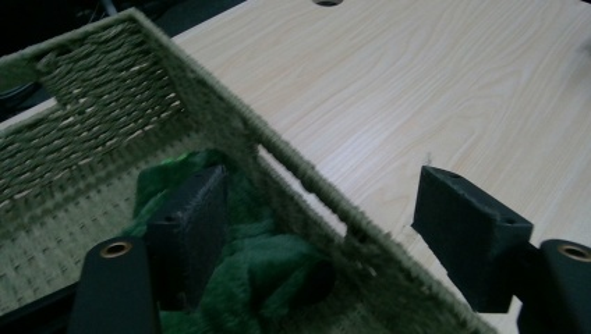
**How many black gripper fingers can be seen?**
Two fingers

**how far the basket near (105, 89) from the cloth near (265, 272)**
About 21.2 cm.

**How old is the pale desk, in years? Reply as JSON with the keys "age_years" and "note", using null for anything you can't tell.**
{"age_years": null, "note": "The photo doesn't show how old the desk is."}

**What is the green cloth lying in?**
The green cloth is lying in a woven basket.

